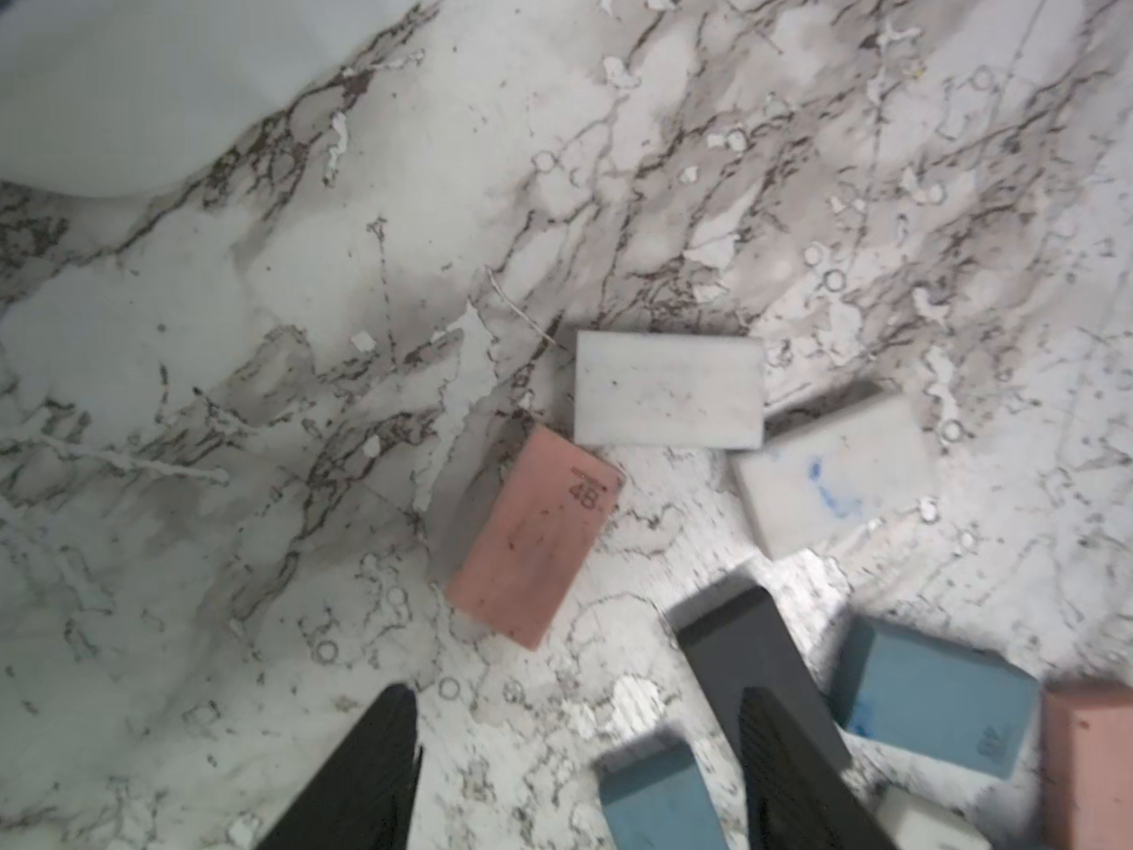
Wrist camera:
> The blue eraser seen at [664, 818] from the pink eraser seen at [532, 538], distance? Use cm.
6.9 cm
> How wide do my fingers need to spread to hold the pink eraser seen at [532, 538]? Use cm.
2.3 cm
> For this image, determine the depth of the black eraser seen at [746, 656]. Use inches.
5.3 in
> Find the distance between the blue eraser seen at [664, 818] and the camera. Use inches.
5.3 in
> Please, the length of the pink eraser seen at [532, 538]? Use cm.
4.2 cm
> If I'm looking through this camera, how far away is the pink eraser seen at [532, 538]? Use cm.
13.1 cm
